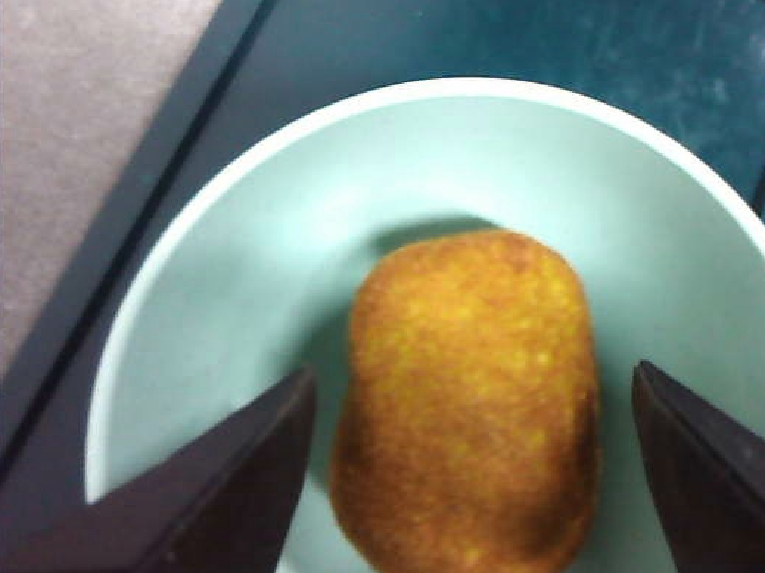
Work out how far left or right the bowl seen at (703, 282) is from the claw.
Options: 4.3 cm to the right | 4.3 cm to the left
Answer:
4.3 cm to the right
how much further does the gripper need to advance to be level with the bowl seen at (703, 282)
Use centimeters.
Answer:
1.2 cm
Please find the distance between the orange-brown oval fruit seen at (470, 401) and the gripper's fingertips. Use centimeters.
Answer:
0.5 cm
